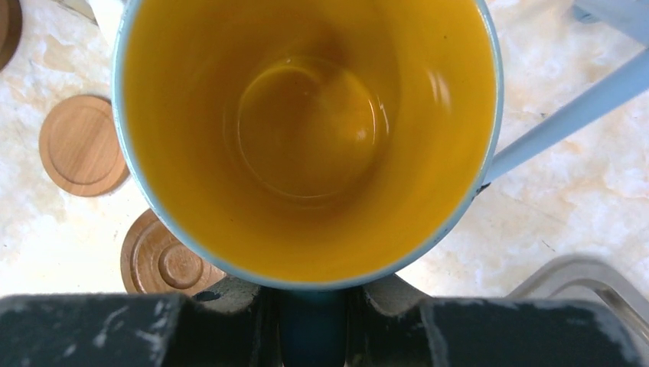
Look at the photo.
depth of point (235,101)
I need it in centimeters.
about 13 centimetres
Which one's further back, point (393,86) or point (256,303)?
point (393,86)
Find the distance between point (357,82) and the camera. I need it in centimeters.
about 14 centimetres
